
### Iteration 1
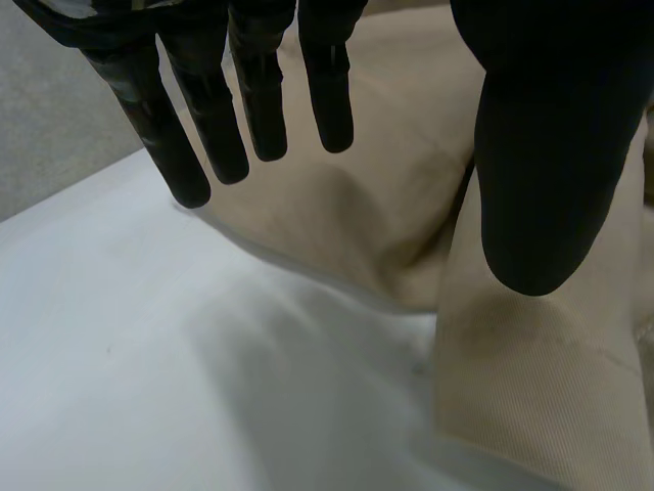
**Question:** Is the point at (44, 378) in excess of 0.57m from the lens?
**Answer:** no

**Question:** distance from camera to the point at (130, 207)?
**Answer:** 0.450m

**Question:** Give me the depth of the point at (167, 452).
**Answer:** 0.212m


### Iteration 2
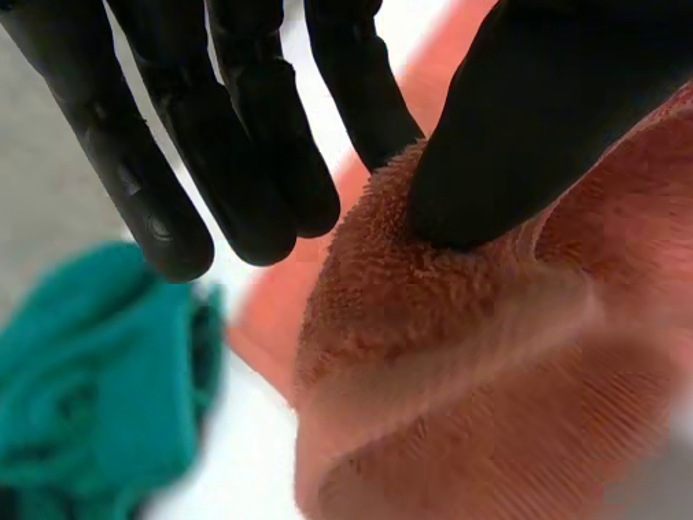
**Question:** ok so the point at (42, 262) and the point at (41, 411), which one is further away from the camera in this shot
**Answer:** the point at (42, 262)

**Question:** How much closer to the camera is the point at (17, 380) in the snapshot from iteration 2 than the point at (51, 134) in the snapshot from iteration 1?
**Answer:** 0.315m


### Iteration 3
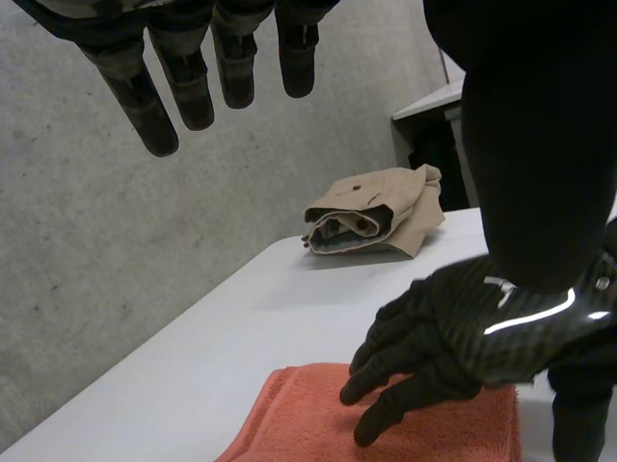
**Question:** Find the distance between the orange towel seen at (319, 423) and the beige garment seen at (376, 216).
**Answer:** 0.360m

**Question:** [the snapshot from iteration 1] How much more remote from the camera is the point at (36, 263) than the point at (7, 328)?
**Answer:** 0.092m

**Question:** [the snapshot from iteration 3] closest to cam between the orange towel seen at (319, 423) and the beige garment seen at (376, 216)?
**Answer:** the orange towel


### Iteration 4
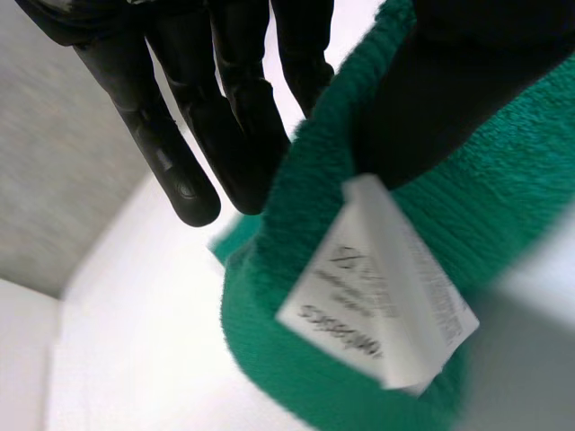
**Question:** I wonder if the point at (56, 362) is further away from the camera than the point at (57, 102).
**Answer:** no


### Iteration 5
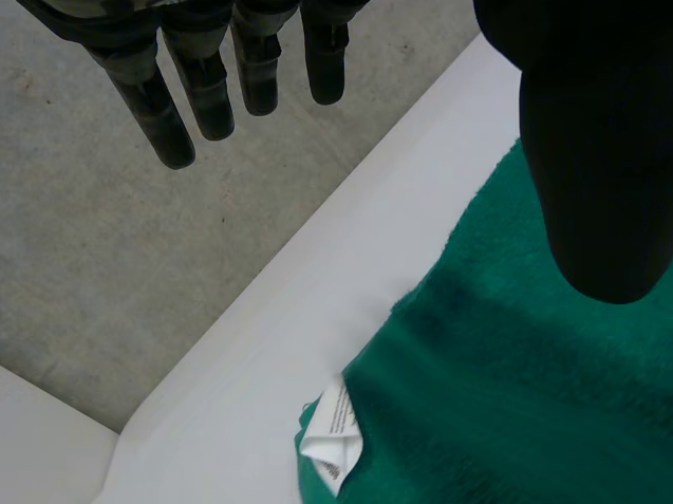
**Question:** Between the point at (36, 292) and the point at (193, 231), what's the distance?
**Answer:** 0.232m

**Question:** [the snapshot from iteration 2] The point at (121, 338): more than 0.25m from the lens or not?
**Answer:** yes

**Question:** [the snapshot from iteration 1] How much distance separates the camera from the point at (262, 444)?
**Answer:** 0.204m

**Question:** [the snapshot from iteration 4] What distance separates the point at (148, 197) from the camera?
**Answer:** 0.603m

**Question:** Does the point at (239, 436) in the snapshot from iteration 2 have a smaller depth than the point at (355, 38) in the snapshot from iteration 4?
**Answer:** yes

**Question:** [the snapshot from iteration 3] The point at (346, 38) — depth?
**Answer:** 1.453m

